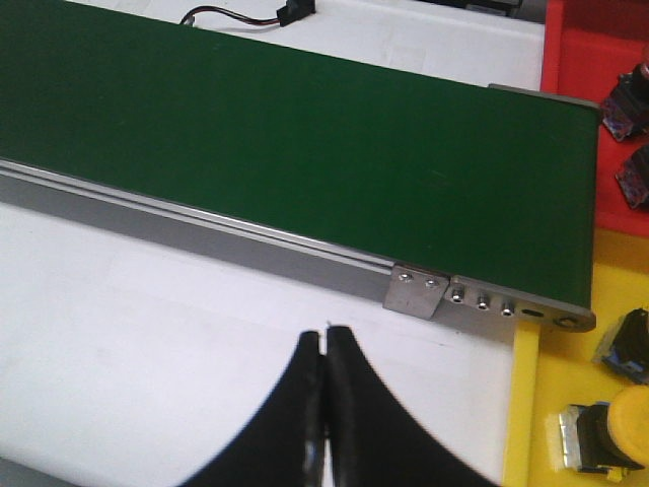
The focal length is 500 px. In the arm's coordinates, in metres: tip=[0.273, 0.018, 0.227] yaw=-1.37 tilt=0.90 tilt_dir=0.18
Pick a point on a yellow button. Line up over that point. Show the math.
Yellow button: pixel (630, 406)
Spot straight below the gripper: (329, 457)
Gap right in the picture ≈ 0.146 m
Gap up in the picture ≈ 0.019 m
Picture right, in the arm's axes = (cos(yaw), sin(yaw)) = (cos(-1.37), sin(-1.37)) = (0.199, -0.980)
Picture up, in the arm's axes = (-sin(yaw), cos(yaw)) = (0.980, 0.199)
Move = gap right * picture right + gap up * picture up = 0.146 * (0.199, -0.980) + 0.019 * (0.980, 0.199) = (0.048, -0.139) m
Target = tip + move = (0.273, 0.018) + (0.048, -0.139) = (0.321, -0.121) m
Length of the move = sqrt(0.048^2 + (-0.139)^2) = 0.147 m
Lined up already (within 0.02 m)? 0.147 >= 0.02, so no
